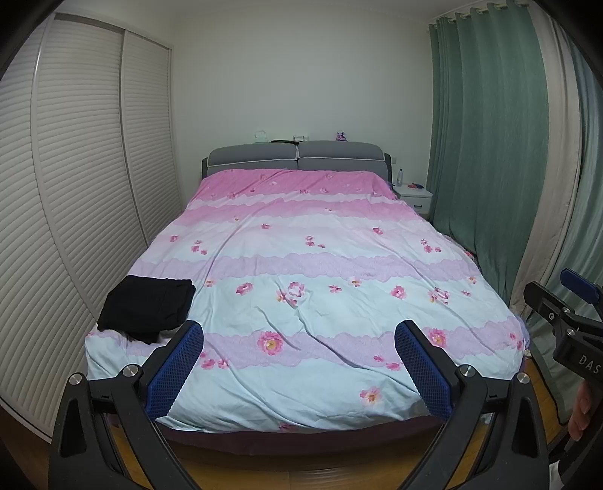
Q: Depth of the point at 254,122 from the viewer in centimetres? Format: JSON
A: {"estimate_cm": 209}
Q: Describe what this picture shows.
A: A bedroom seen past black and blue gripper fingers, with a large bed under a floral cover, a dark folded cloth on it, white louvered closet doors on the left and green curtains on the right.
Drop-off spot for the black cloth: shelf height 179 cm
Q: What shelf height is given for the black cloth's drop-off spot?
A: The shelf height given is 179 cm.
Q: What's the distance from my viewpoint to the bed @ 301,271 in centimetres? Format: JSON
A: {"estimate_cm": 90}
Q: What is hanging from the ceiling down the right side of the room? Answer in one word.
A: Curtains
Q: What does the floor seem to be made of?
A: Wood or wood-look planks
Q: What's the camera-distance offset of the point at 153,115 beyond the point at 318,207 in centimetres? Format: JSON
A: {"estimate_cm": 21}
